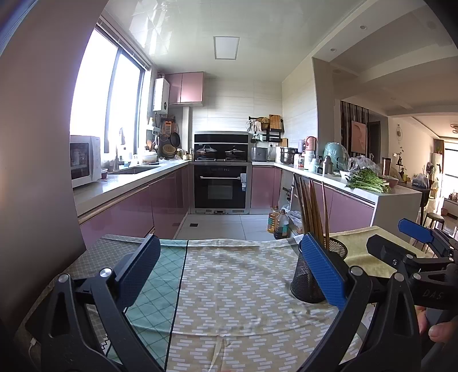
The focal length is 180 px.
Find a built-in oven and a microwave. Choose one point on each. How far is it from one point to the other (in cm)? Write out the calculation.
Built-in oven: pixel (221, 185), depth ≈ 257.3 cm
Microwave: pixel (85, 147), depth ≈ 63.8 cm
Gap across the image ≈ 62.6 cm
Depth gap = 257.3 − 63.8 = 193.5 cm
Distance = √(gap across the image² + depth gap²) = √(62.6² + 193.5²) = 203.4 cm
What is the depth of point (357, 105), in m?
2.99
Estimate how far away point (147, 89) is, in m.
2.04
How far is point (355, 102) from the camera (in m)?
2.92
